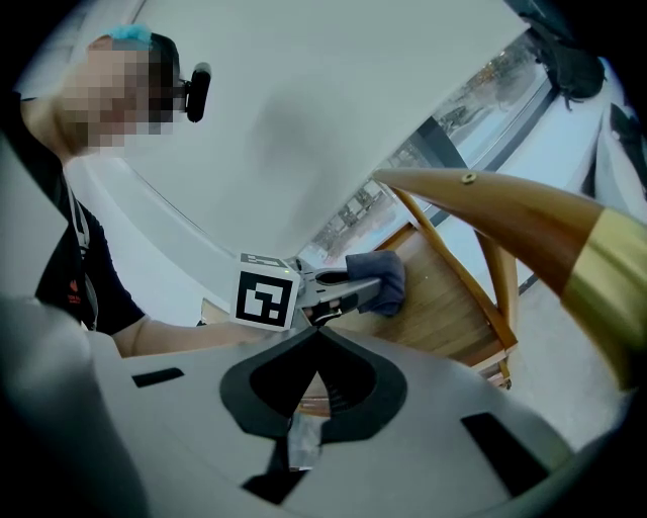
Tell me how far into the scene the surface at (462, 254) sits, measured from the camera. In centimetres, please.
I'd estimate 39.5 cm.
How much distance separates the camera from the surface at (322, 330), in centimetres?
The surface at (322, 330) sits about 9.6 cm away.
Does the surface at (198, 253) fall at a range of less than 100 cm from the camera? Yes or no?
Yes.
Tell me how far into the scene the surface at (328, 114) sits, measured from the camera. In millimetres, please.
That's 344 mm.
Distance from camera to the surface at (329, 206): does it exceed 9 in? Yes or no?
Yes.
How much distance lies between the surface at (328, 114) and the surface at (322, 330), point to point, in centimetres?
Somewhere around 51.3 cm.
